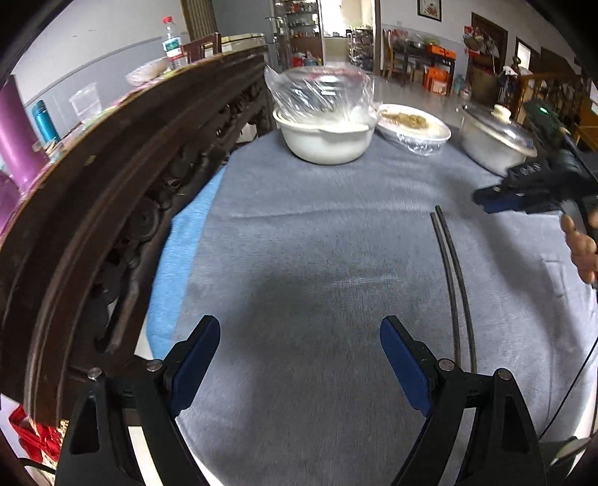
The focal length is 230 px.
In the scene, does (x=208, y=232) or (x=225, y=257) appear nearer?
(x=225, y=257)

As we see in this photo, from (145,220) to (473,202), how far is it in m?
0.499

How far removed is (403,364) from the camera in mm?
85

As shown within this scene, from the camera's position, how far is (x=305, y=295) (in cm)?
23.7

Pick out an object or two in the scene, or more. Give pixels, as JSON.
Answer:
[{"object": "water bottle", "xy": [172, 43]}]

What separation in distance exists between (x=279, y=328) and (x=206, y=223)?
0.184 metres

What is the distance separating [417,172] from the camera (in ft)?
1.112

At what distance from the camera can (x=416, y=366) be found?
75mm

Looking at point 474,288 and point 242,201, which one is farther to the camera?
point 242,201

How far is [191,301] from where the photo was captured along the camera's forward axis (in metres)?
0.239

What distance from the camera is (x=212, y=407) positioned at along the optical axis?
176 millimetres

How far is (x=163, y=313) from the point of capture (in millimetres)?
233

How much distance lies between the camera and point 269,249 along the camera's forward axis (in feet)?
0.897

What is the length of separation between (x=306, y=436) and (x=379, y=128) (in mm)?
511

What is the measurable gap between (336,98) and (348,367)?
1.101 feet

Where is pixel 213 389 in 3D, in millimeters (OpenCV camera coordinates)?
(-83, 129, 186)

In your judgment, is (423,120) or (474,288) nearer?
(474,288)

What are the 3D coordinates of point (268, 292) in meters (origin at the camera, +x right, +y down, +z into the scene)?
(-0.032, 0.038, 0.241)
